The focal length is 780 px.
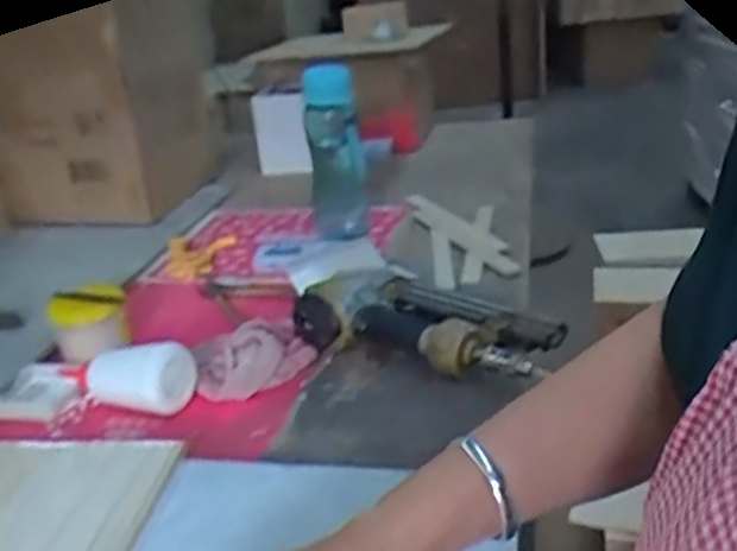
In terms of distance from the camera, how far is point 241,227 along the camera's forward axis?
1225 mm

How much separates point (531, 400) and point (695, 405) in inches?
7.90

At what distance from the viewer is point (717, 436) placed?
230 mm

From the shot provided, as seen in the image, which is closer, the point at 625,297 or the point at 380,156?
the point at 625,297

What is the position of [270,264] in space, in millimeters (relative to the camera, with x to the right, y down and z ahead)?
(-130, -15, 1039)

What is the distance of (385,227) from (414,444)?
1.818ft

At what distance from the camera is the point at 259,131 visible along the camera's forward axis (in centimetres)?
148.1

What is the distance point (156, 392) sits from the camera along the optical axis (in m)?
0.71

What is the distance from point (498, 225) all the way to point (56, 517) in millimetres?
721

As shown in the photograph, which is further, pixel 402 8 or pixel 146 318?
pixel 402 8

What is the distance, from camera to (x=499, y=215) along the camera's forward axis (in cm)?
113.9

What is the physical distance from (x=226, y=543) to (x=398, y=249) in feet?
1.89

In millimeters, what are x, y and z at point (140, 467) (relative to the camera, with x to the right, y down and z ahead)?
(-181, 152, 623)

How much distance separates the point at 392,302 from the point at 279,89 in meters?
0.85

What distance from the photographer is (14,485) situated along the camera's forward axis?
2.027 feet

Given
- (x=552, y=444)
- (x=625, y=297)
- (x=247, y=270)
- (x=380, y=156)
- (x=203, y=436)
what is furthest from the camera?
(x=380, y=156)

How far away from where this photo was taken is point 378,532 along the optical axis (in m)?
0.41

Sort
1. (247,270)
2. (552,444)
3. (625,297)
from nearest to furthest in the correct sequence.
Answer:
(552,444) → (625,297) → (247,270)

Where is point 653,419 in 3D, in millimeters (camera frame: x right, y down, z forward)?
(156, 79, 429)

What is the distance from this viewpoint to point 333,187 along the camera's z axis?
1.13m

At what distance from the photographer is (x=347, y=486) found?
1.981 ft

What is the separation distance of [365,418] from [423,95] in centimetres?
107.6
